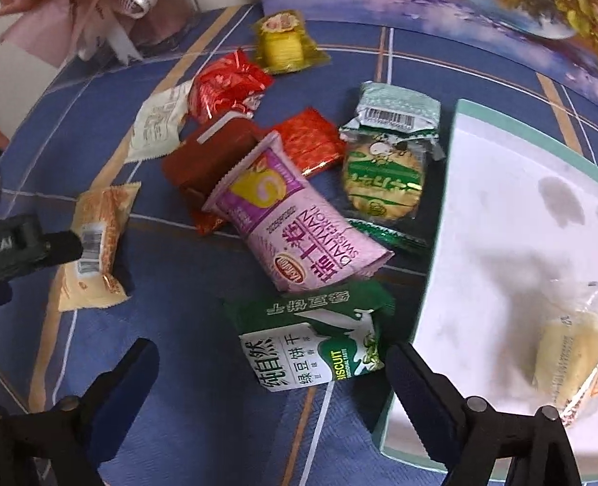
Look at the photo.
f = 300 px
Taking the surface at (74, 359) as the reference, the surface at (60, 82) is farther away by 217mm.
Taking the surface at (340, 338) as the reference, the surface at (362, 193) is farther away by 44mm.
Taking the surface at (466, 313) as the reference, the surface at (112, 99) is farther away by 143mm.
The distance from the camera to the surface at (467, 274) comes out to 162mm.
